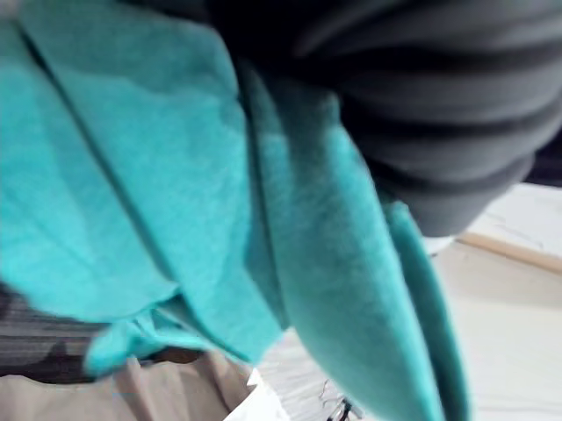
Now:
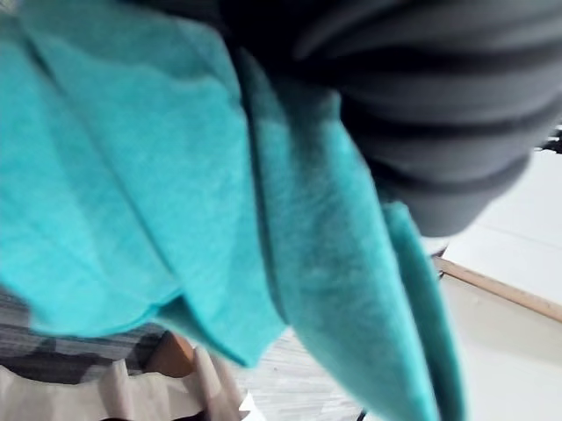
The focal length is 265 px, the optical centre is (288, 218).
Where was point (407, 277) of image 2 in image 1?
on the gripper
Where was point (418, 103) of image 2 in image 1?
on the gripper
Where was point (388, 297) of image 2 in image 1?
moved
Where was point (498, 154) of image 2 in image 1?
on the gripper
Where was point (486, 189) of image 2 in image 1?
on the gripper
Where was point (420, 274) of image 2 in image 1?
on the gripper
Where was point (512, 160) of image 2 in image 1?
on the gripper
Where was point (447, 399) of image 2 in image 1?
on the gripper
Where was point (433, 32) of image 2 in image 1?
on the gripper
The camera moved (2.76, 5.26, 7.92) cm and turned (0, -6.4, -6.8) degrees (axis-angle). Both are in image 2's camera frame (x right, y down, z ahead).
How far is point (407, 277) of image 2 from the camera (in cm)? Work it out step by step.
Match in image 1: it moves with the camera, so can't triangulate
Estimated depth ≈ 6.5 cm
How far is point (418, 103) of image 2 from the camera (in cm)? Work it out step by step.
Match in image 1: it moves with the camera, so can't triangulate
Estimated depth ≈ 5.2 cm
